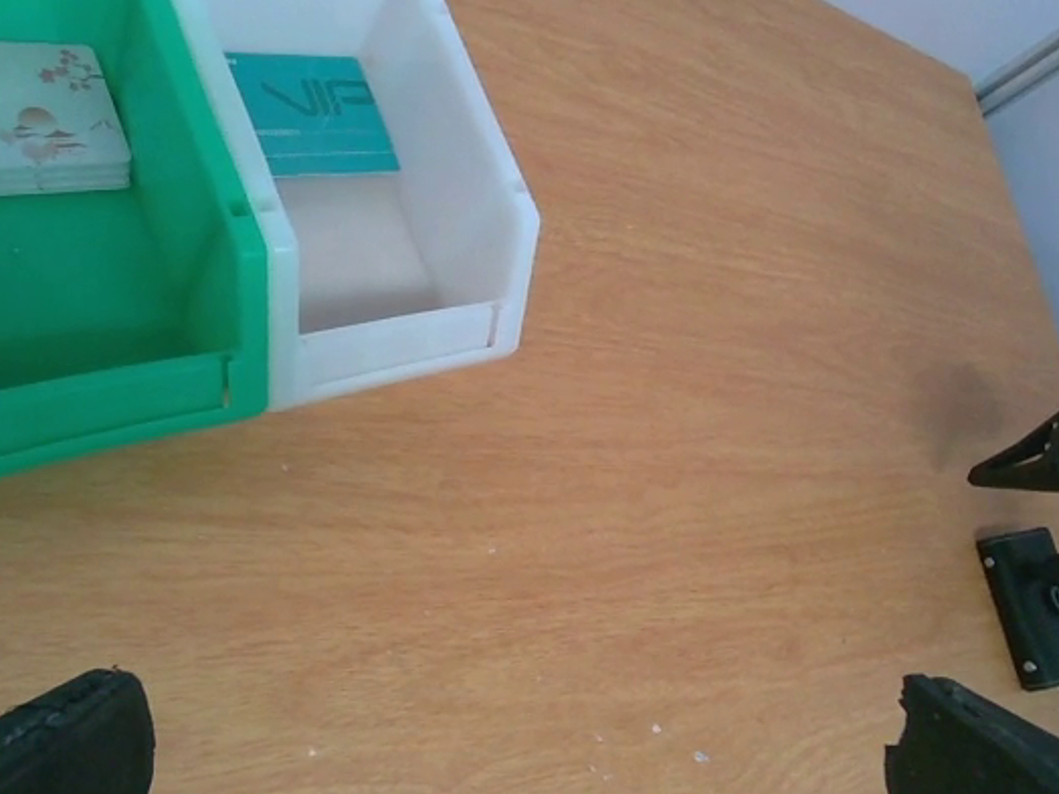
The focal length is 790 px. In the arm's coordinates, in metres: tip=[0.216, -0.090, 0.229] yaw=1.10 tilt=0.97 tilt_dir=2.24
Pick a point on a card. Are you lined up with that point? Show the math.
Card: at (320, 126)
Spot straight below the gripper: (181, 743)
Offset right in the image ≈ 0.013 m
Offset up in the image ≈ 0.266 m
Image right, in the arm's axes = (cos(yaw), sin(yaw)) = (cos(1.10), sin(1.10)) = (0.454, 0.891)
Image up, in the arm's axes = (-sin(yaw), cos(yaw)) = (-0.891, 0.454)
Move = offset right · image right + offset up · image up = 0.013 · (0.454, 0.891) + 0.266 · (-0.891, 0.454) = (-0.231, 0.132) m
Goal = tip + move = (0.216, -0.090) + (-0.231, 0.132) = (-0.015, 0.042) m
Distance to move = √((-0.231)² + 0.132²) = 0.266 m
Lined up (within 0.02 m)? 0.266 ≥ 0.02, so no
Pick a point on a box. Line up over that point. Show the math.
Box: at (401, 273)
Spot straight below the gripper: (181, 743)
Offset right in the image ≈ 0.064 m
Offset up in the image ≈ 0.212 m
Image right, in the arm's axes = (cos(yaw), sin(yaw)) = (cos(1.10), sin(1.10)) = (0.454, 0.891)
Image up, in the arm's axes = (-sin(yaw), cos(yaw)) = (-0.891, 0.454)
Move = offset right · image right + offset up · image up = 0.064 · (0.454, 0.891) + 0.212 · (-0.891, 0.454) = (-0.160, 0.153) m
Goal = tip + move = (0.216, -0.090) + (-0.160, 0.153) = (0.056, 0.063) m
Distance to move = √((-0.160)² + 0.153²) = 0.221 m
Lined up already (within 0.02 m)? 0.221 ≥ 0.02, so no
